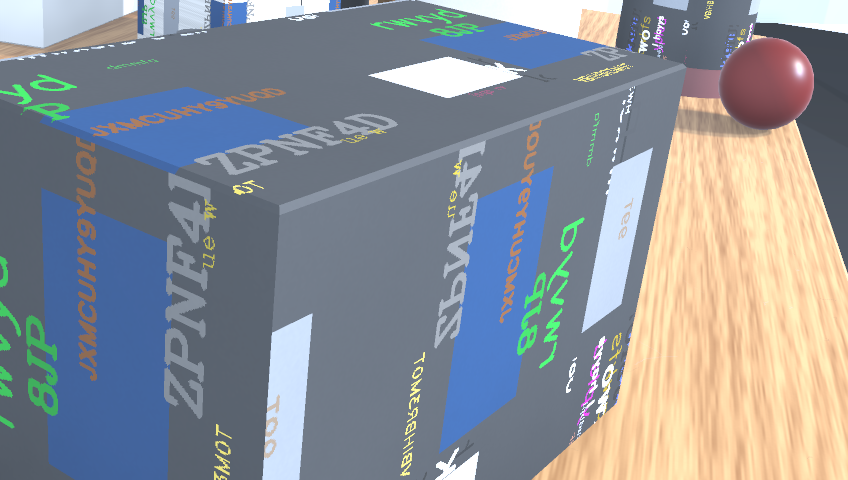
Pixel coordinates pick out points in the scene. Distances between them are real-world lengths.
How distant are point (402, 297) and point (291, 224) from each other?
0.105ft

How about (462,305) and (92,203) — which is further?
(462,305)

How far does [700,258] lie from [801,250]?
0.043 meters

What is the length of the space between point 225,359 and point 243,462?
0.014m

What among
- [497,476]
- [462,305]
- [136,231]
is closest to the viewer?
[136,231]

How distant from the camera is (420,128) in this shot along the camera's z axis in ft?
0.531

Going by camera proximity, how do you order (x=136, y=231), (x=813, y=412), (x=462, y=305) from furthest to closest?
1. (x=813, y=412)
2. (x=462, y=305)
3. (x=136, y=231)

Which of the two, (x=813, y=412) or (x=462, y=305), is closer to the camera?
(x=462, y=305)

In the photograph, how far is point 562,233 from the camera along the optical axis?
19.8 centimetres

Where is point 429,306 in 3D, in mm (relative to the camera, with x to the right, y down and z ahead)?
(1, 10, 164)

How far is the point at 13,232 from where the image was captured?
158 millimetres

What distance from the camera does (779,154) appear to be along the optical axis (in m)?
0.476

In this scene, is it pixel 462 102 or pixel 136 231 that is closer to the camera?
pixel 136 231

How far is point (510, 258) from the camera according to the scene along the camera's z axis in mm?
183

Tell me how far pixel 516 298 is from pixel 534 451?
0.046m

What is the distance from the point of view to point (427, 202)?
0.154 meters

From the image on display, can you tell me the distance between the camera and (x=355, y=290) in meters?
0.145

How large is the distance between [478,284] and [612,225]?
2.09 inches

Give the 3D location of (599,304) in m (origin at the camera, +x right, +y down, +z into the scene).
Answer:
(0.037, 0.014, 0.227)

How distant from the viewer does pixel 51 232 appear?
0.500 ft

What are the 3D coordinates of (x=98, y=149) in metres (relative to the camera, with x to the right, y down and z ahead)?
(-0.043, -0.012, 0.142)

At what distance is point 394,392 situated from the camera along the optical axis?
163 millimetres
